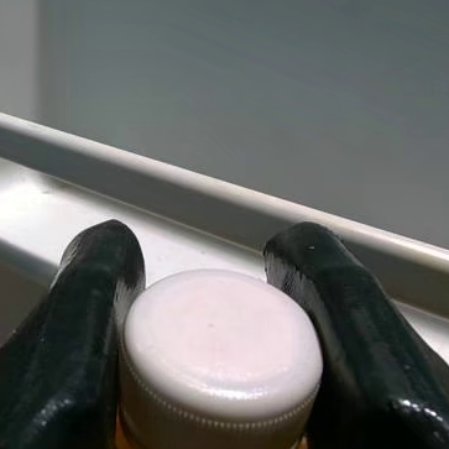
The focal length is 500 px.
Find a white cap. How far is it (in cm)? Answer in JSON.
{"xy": [222, 359], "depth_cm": 6.5}
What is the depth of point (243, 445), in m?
0.06
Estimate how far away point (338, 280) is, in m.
0.07
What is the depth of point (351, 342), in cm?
6.3
